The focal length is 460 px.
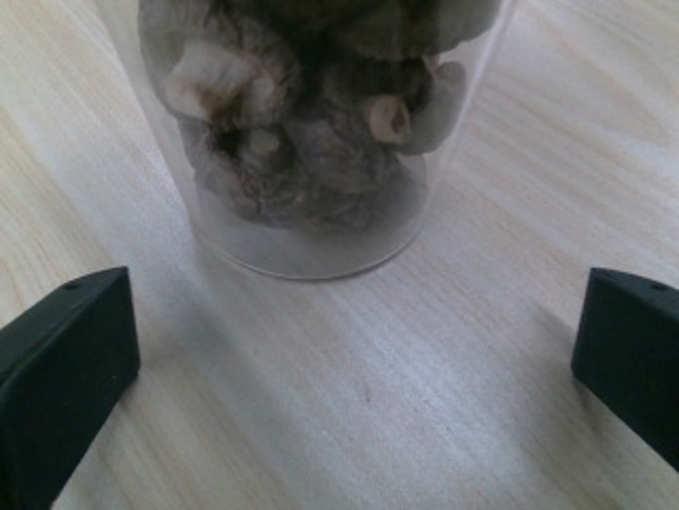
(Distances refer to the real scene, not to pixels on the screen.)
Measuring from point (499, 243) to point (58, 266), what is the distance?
116 mm

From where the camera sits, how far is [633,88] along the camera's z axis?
0.15 metres

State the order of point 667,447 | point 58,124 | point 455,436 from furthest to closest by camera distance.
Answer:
point 58,124
point 455,436
point 667,447

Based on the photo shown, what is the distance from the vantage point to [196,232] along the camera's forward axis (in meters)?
0.12

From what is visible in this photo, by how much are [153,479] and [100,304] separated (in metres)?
0.04

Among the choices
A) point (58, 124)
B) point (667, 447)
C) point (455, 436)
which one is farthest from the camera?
point (58, 124)

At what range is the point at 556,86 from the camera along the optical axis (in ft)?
0.51

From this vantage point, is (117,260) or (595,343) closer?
(595,343)

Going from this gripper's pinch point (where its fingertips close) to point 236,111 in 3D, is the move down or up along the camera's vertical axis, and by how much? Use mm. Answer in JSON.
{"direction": "up", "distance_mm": 27}

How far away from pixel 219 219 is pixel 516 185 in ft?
0.28

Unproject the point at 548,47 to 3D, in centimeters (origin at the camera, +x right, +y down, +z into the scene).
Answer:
(7.2, -7.2, 16.3)

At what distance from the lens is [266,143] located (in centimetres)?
7.9

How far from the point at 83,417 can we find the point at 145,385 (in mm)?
34

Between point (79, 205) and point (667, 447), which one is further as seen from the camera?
point (79, 205)

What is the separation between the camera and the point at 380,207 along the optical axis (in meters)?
0.10

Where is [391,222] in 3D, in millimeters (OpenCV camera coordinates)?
(12, -7, 106)

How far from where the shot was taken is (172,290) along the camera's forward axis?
114 mm

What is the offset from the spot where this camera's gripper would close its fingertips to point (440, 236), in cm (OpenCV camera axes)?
(2.4, -1.1, 1.3)

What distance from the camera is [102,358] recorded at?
0.07 metres

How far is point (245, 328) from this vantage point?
4.34 inches

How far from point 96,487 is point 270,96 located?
0.280ft

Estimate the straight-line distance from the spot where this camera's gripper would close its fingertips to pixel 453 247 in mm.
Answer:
31

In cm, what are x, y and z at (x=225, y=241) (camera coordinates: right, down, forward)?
(-2.8, -0.3, 11.3)

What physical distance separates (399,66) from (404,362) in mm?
66

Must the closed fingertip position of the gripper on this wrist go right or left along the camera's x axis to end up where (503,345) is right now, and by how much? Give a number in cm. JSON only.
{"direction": "right", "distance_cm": 3.7}

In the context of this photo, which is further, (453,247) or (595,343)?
(453,247)

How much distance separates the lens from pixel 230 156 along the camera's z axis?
0.08 metres
